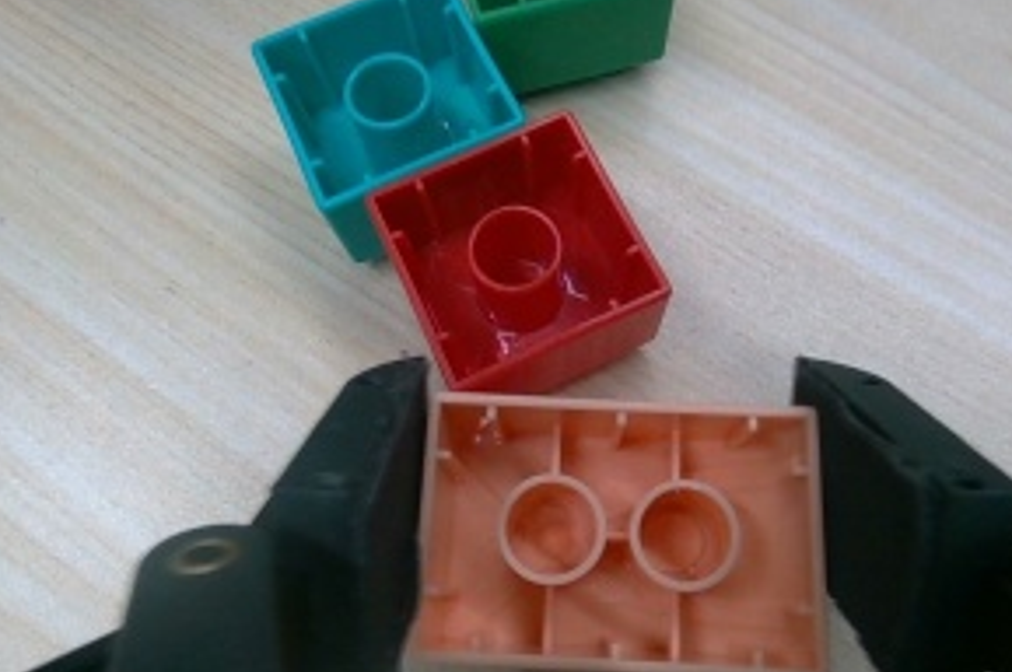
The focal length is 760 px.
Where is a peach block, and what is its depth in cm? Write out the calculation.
Location: (621, 540)
Endpoints: (619, 663), (631, 408)
Size in pixels = √((631 - 619)² + (663 - 408)²) = 255 px
Actual size ≈ 2.5 cm
Distance from the camera = focal length · actual size / size in pixels = 760 · 2.5 / 255 = 7.5 cm
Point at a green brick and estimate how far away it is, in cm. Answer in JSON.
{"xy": [572, 5], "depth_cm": 11.3}
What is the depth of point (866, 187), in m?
0.13
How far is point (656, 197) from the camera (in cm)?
13.0
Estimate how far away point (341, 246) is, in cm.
12.9
